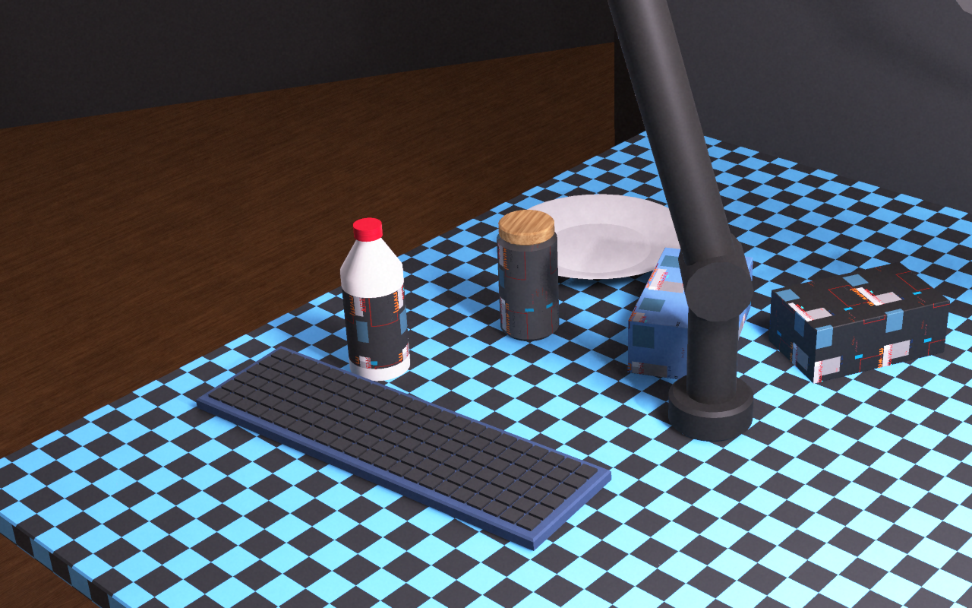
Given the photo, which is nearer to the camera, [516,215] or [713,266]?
[713,266]

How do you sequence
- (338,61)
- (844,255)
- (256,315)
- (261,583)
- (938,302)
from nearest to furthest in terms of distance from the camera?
(261,583) < (938,302) < (844,255) < (256,315) < (338,61)

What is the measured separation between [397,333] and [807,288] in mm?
445

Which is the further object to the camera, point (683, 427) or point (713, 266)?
point (683, 427)

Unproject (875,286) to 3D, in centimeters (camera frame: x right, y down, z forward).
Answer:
(42.0, -1.8, 165.0)

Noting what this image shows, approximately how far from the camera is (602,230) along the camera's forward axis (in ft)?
6.33

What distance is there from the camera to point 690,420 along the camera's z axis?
1.51 metres

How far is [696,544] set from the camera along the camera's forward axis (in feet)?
4.54

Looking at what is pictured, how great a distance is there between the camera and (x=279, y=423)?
155.5 centimetres

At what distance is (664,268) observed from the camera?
1.71 meters

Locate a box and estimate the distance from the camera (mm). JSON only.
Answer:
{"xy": [858, 321], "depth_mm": 1588}

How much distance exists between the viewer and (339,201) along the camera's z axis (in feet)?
13.64

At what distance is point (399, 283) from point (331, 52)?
3403 mm

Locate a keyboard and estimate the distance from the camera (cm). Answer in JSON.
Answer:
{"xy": [409, 445], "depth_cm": 151.0}

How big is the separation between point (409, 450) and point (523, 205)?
589 mm

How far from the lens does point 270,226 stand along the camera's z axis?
13.249 ft

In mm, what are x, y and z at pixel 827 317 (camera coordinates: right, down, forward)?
(356, 14, 1598)

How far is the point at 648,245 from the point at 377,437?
0.52 m

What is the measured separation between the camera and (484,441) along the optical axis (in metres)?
1.51
